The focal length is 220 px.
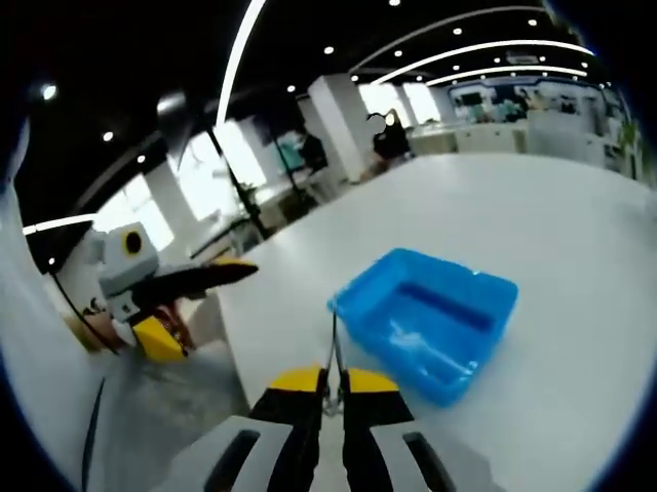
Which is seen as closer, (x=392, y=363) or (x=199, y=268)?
(x=392, y=363)

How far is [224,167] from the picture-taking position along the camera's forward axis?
68.7 cm

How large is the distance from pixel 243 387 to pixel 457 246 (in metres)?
0.377

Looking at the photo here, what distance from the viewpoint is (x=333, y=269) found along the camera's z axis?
40.2 cm

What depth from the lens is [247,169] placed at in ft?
11.728

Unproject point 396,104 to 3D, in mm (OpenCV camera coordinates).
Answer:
(1586, -3857, 4106)

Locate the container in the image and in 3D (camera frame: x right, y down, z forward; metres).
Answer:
[427, 318], at (0.109, 0.065, 0.226)

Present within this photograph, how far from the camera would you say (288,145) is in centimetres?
163.4

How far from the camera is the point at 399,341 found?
8.52 inches

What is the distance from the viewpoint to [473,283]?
0.616 feet

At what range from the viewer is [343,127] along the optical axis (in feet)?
10.909

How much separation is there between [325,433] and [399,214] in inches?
18.16

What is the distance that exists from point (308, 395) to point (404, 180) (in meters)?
0.783

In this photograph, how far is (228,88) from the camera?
79.99 inches

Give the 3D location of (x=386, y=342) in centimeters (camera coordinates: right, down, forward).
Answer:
(4.5, 6.8, 16.8)

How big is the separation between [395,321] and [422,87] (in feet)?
21.675

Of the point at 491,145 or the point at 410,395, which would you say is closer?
the point at 410,395

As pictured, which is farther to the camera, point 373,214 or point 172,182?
point 172,182
